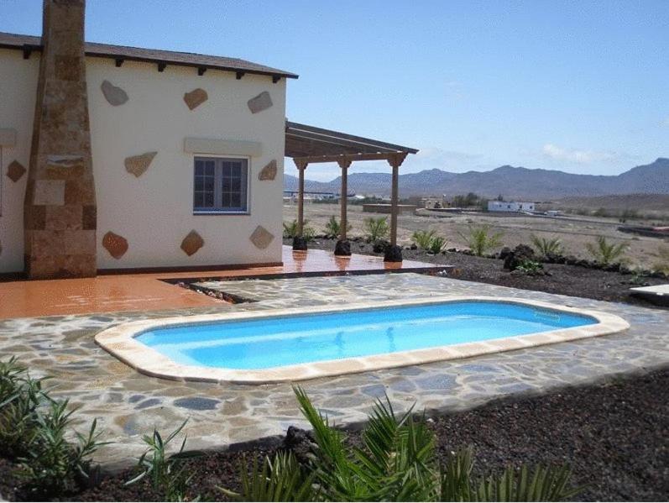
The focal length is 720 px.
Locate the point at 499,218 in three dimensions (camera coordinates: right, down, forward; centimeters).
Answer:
(1262, -251, 5488)

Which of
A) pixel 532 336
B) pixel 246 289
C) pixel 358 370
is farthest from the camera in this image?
pixel 246 289

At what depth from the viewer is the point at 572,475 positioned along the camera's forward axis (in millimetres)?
4488

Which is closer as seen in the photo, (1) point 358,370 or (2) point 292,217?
(1) point 358,370

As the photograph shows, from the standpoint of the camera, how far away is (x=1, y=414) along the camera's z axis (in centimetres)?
482

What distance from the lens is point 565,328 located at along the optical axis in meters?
9.27

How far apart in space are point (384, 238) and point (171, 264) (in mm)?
9560

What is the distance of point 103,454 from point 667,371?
18.2 ft

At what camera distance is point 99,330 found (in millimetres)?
8250

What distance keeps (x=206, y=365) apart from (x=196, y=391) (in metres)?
1.80

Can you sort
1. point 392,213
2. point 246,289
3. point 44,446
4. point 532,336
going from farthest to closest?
point 392,213, point 246,289, point 532,336, point 44,446

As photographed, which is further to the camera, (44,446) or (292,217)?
(292,217)

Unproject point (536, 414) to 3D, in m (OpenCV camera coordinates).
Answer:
(1.62, 1.31, 5.74)

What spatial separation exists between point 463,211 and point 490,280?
175 feet

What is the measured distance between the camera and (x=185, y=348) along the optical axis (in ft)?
27.0

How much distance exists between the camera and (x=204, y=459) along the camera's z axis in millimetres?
4566

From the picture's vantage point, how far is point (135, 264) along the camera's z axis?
13.3 meters

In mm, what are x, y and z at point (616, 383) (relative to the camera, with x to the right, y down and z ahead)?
(2665, 1245, 6758)

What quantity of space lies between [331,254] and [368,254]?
136 cm

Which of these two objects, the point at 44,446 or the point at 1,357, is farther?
the point at 1,357

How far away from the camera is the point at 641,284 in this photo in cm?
1405

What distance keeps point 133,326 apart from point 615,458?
5.52 m

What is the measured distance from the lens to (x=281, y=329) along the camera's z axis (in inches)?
367
